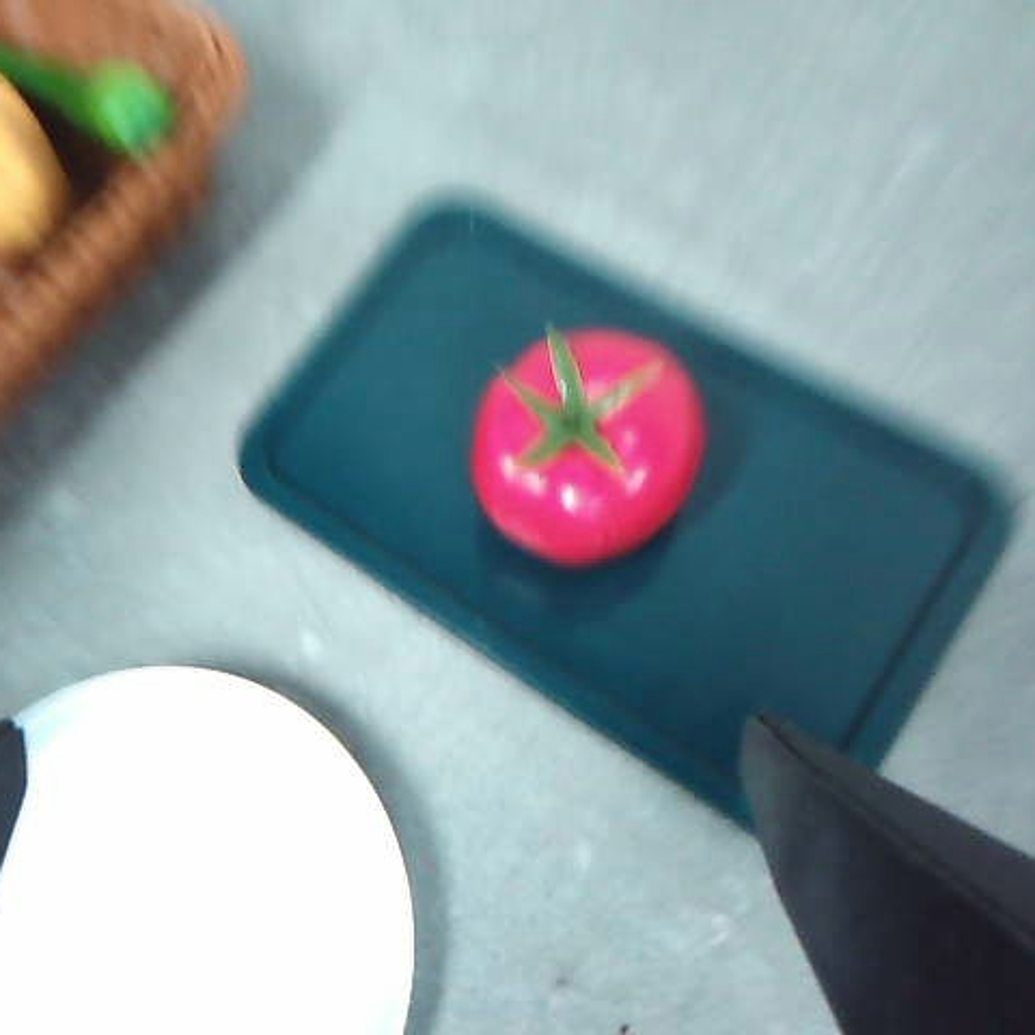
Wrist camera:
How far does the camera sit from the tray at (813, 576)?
35.6 cm
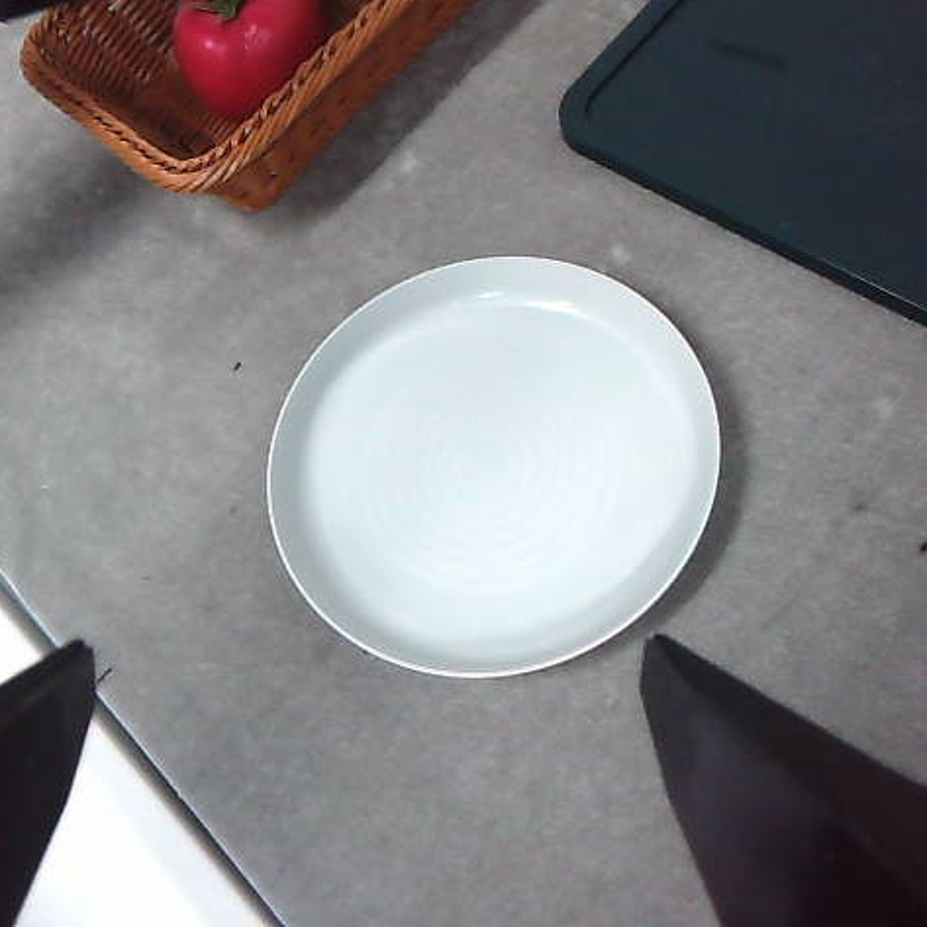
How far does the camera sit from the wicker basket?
52.1 cm
